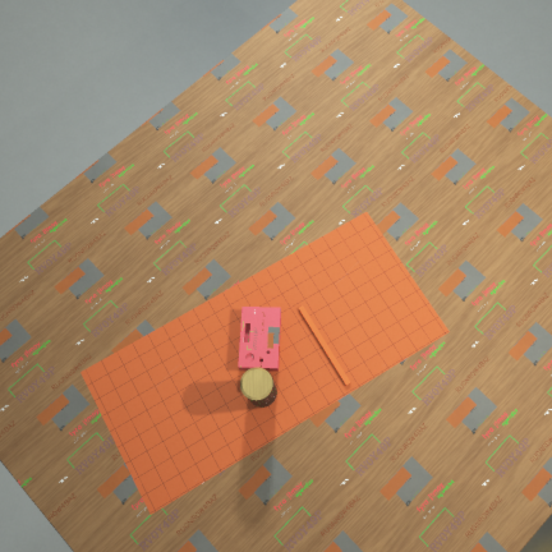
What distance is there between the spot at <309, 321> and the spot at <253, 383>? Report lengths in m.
About 0.207m
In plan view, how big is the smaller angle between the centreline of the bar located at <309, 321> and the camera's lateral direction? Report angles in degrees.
About 60 degrees
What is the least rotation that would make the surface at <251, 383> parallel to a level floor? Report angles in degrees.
About 0 degrees
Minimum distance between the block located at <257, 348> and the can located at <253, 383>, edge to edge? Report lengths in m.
About 0.015m
